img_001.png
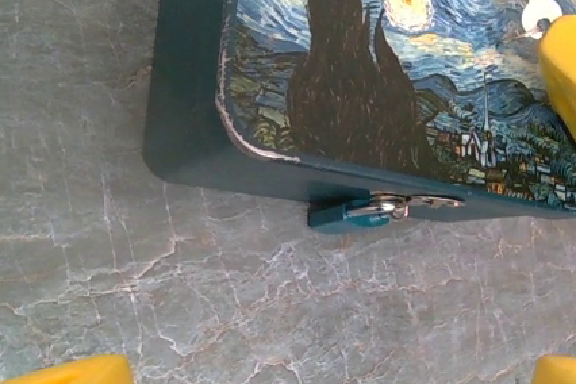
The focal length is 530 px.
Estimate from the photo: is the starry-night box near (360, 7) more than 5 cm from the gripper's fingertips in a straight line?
yes
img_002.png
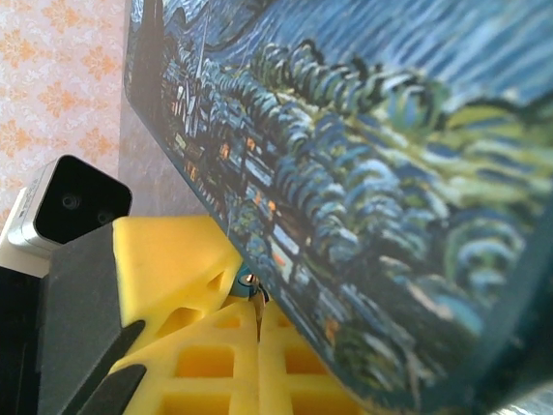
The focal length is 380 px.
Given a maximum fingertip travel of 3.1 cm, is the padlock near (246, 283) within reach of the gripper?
yes
